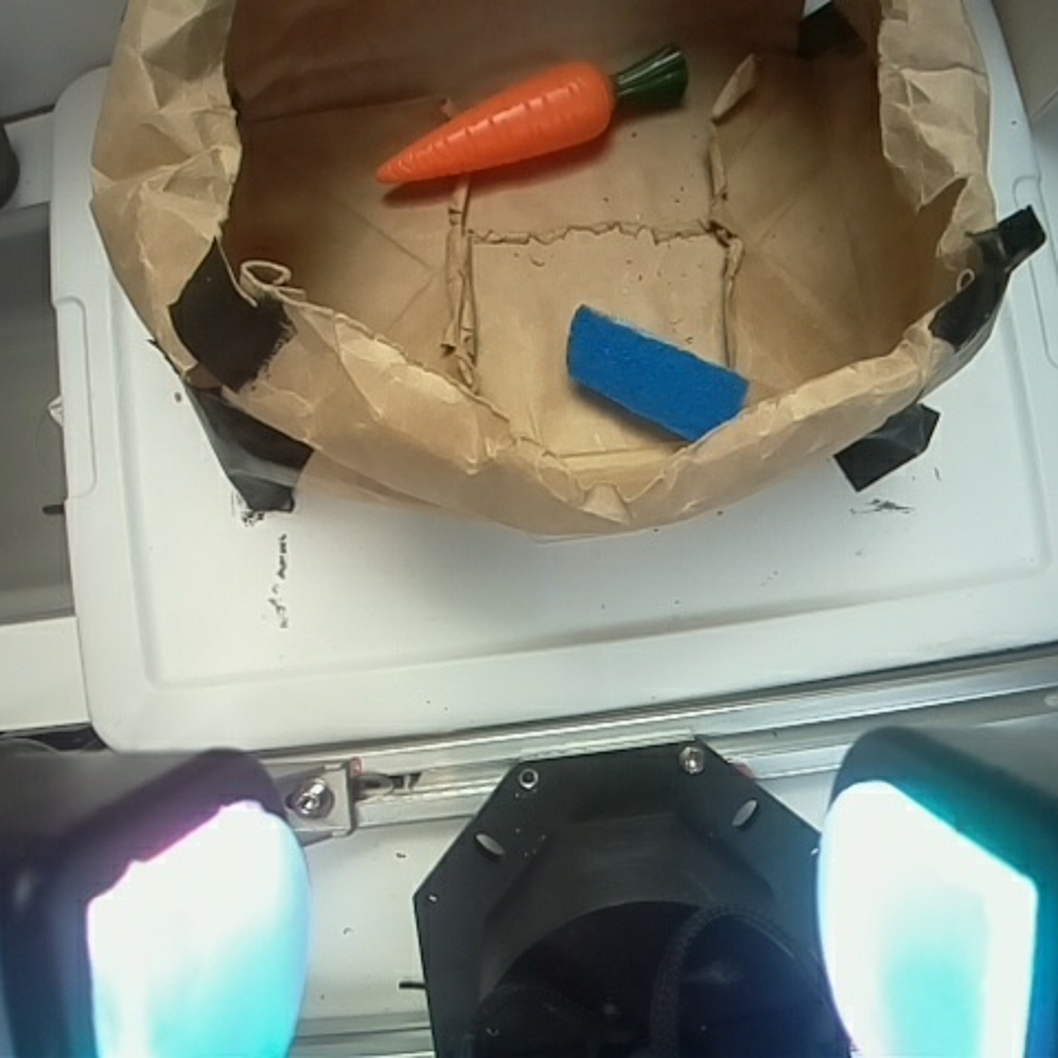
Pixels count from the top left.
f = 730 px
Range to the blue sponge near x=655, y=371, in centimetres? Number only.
26.9
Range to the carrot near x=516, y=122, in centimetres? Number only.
27.5
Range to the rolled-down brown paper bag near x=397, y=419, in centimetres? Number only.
16.6
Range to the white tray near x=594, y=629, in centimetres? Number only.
28.2
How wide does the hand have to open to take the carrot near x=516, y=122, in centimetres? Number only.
3.0
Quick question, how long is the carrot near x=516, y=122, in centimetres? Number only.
12.9
